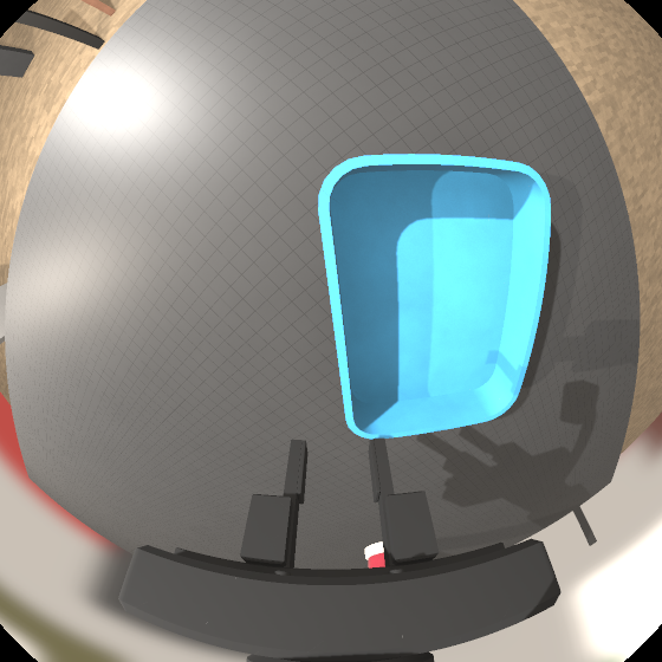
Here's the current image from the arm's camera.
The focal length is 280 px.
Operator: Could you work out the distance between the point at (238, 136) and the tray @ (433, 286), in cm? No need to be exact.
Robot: 15 centimetres
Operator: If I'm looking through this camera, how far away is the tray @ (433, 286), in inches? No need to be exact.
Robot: 6 inches
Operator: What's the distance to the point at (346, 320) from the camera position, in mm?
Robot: 176 millimetres
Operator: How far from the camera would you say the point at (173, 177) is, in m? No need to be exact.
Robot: 0.14 metres
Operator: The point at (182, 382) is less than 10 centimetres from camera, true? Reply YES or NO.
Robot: NO
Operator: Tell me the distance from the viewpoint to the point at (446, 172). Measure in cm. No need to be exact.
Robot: 13 centimetres
